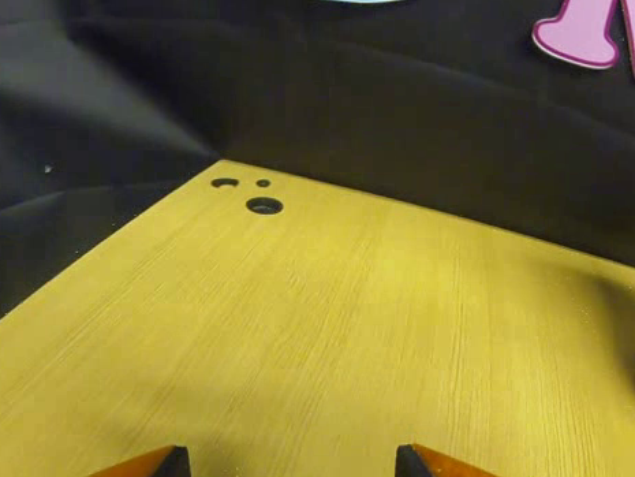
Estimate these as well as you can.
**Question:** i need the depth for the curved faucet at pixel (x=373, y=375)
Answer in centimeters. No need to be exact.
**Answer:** This image doesn't seem to have a curved faucet in it.

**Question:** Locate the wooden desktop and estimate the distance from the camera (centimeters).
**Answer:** (x=299, y=345), 40 cm

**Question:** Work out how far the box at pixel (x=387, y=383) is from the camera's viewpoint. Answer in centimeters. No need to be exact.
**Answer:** The camera can't see the box from here.

